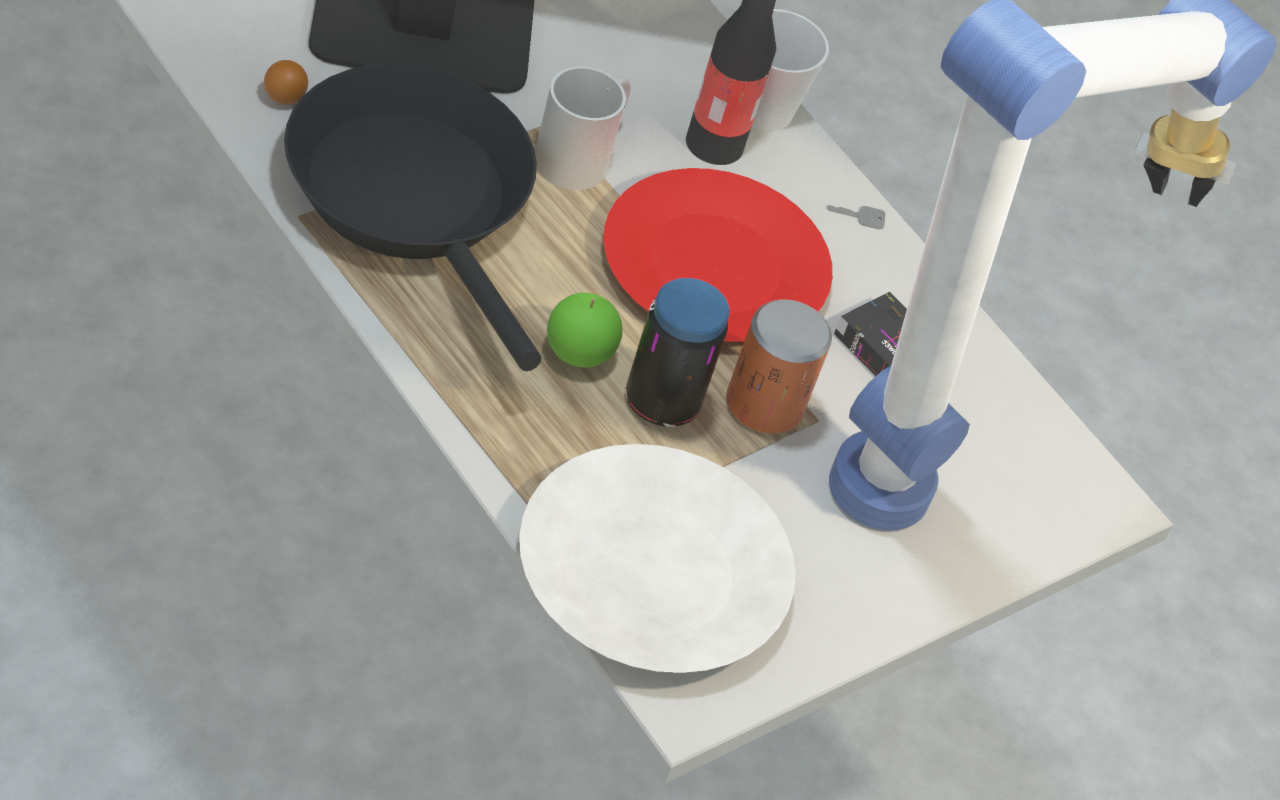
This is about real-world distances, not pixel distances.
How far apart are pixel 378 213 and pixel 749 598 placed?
530 millimetres

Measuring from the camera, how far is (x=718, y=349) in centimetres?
231.7

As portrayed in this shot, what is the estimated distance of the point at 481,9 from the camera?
2682 millimetres

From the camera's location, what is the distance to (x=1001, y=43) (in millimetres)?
1899

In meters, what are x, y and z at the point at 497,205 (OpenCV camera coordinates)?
(-0.136, -0.186, 2.514)

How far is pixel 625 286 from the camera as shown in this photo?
2.459 m

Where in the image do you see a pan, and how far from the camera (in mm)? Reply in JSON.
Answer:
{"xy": [416, 171], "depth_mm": 2521}

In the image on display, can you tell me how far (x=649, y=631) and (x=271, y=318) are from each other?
4.239ft

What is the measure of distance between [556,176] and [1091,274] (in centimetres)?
140.7

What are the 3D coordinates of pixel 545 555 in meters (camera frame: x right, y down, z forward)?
(-0.081, 0.133, 2.244)

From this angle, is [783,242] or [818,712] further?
[818,712]

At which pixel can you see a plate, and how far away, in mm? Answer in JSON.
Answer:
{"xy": [657, 558], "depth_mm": 2280}

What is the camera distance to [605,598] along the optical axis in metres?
2.241

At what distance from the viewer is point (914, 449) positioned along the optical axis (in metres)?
2.270

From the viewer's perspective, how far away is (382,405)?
3332 mm

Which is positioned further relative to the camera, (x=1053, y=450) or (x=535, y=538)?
(x=1053, y=450)

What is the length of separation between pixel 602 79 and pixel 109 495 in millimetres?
966

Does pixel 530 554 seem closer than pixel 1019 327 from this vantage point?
Yes

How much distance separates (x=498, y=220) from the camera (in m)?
2.482
